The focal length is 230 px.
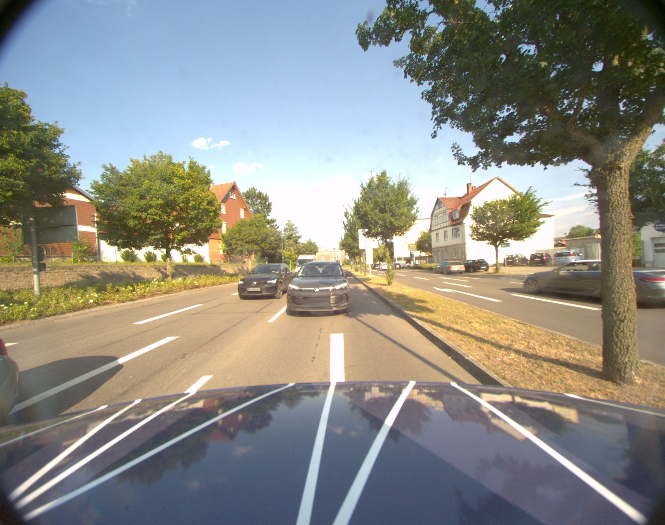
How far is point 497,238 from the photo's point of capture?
21.4 metres

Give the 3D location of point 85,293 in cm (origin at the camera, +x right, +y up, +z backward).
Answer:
(-1188, -135, -1115)

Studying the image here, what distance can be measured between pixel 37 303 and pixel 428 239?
173ft

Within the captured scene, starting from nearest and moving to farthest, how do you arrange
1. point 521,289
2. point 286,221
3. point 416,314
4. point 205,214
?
point 416,314 < point 521,289 < point 205,214 < point 286,221

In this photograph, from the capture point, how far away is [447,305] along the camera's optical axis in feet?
25.2

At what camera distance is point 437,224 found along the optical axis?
40643 millimetres

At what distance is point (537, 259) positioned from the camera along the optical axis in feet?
86.6

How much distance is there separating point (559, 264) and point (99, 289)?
36.8 m

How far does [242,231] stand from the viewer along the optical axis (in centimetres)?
2391

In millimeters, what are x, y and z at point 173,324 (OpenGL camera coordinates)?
(-4755, -1753, -6909)

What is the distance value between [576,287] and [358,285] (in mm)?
10820

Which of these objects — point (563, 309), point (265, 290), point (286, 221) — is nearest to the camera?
point (563, 309)

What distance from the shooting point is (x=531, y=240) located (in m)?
69.2

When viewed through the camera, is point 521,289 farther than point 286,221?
No

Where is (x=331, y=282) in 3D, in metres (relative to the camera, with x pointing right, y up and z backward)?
(-0.09, -0.55, -7.27)

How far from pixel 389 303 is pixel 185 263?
1039 inches

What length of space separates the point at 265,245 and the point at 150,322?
18915 millimetres

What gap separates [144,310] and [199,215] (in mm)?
8285

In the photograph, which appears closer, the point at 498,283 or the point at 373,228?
the point at 373,228

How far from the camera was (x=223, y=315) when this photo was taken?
7914 mm

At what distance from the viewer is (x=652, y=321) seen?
5.70 meters

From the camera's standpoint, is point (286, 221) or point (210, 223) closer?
point (210, 223)

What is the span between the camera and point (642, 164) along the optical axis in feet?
6.88
